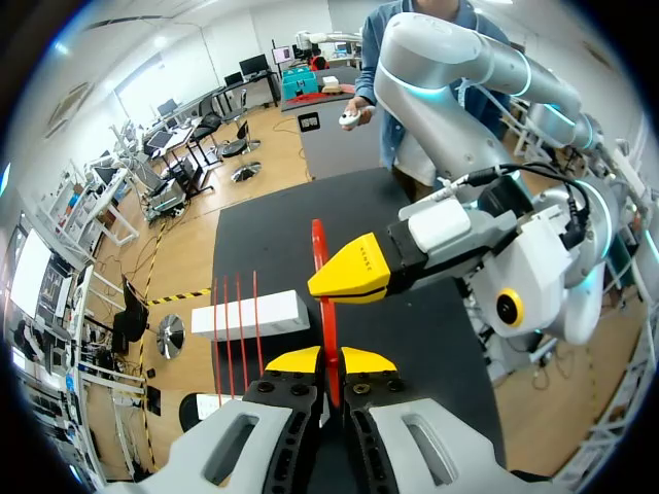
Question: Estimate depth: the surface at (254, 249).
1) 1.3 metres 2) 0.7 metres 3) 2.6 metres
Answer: 2

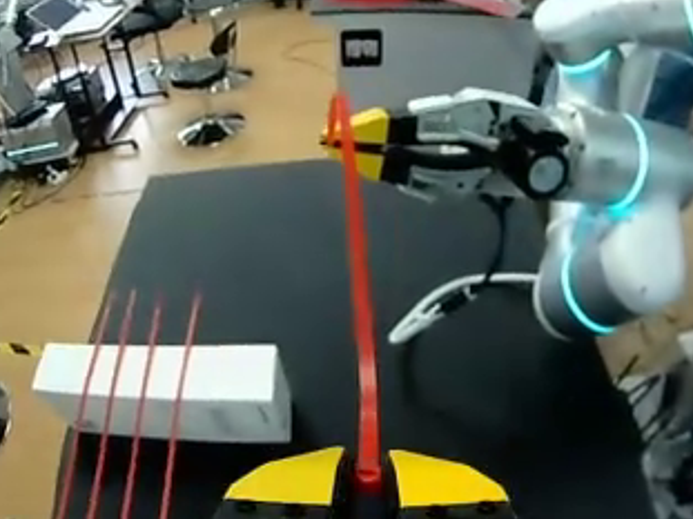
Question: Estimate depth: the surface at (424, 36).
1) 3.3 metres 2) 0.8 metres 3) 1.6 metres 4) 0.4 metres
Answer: 3

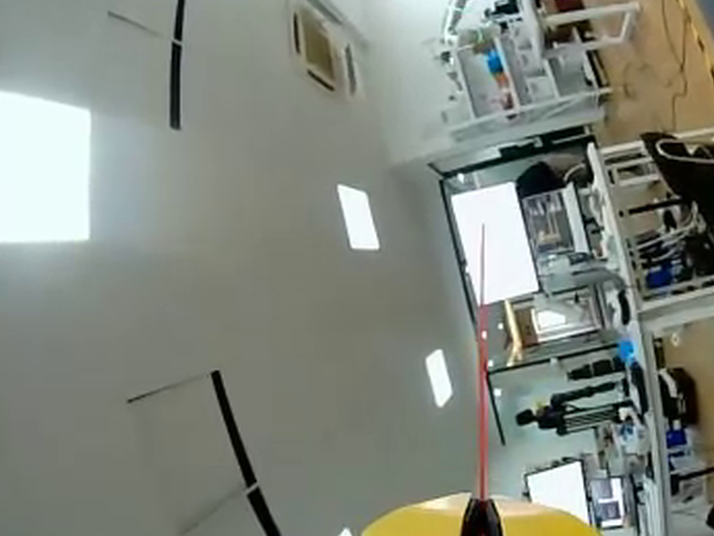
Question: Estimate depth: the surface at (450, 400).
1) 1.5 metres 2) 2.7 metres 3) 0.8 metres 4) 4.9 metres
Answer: 4

